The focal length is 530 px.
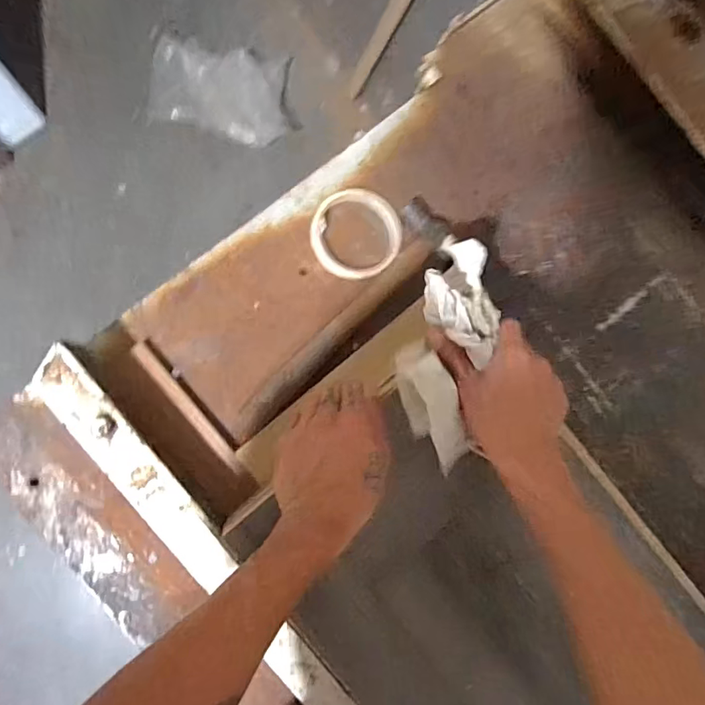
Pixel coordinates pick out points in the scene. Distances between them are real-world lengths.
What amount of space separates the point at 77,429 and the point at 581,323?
520 millimetres

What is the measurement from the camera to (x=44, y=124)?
1280 mm

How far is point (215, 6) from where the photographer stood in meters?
1.347

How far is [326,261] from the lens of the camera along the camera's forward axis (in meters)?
0.543

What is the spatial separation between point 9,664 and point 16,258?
0.905 metres

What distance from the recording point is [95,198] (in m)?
1.297

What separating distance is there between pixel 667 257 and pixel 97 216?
4.009 feet

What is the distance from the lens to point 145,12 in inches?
52.89

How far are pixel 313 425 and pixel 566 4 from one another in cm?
52.1

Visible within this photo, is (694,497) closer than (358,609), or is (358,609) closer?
(358,609)

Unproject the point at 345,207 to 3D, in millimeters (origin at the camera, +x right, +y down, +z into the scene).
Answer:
(-7, -149, 546)

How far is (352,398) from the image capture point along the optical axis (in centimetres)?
43.1

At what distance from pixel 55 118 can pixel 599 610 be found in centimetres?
148.9

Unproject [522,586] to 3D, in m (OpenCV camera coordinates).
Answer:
(0.144, 0.198, 0.448)

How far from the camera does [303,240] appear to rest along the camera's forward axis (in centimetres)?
54.3

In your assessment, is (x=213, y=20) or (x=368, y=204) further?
(x=213, y=20)

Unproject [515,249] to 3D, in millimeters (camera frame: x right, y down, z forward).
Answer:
(176, -111, 575)

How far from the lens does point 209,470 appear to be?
0.497m

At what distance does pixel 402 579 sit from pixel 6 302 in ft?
3.987

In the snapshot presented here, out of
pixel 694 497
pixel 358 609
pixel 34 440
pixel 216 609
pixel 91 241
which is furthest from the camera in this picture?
pixel 91 241

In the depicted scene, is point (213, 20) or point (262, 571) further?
point (213, 20)

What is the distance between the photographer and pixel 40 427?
493mm

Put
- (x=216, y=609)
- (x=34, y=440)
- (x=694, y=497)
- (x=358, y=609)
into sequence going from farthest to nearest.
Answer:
(x=694, y=497)
(x=34, y=440)
(x=358, y=609)
(x=216, y=609)
